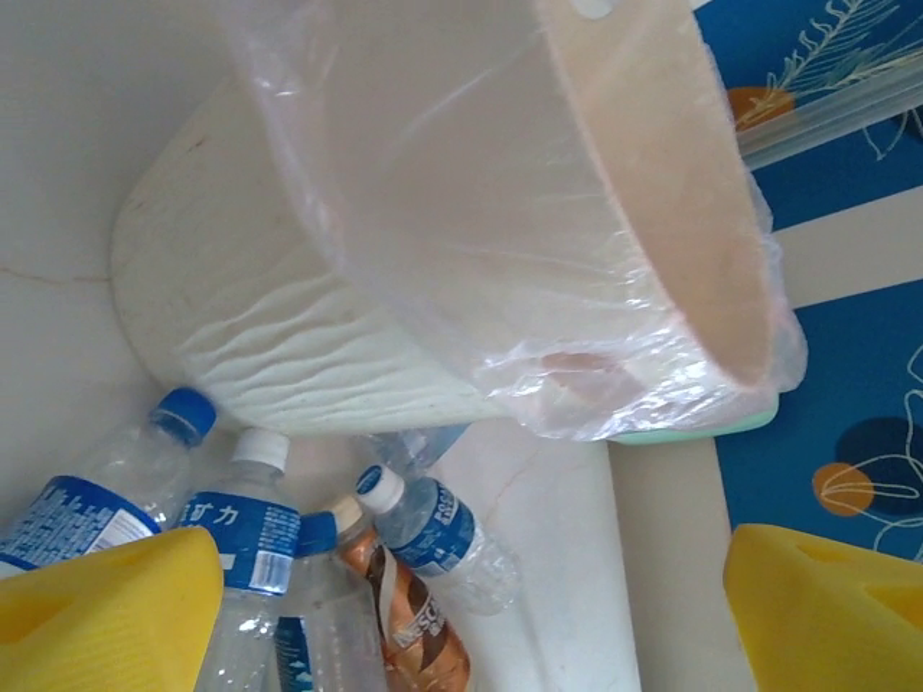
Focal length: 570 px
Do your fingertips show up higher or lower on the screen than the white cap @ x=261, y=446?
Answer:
lower
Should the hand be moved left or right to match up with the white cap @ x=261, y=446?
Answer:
left
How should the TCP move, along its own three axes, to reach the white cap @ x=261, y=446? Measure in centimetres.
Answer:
left 12.1, down 12.5 and forward 20.3
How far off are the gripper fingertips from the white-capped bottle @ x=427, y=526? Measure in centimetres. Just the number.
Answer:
32.4
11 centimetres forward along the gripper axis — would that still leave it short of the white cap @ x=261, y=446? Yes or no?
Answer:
yes
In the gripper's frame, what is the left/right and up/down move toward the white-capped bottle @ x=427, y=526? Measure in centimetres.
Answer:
left 2.8 and down 21.9
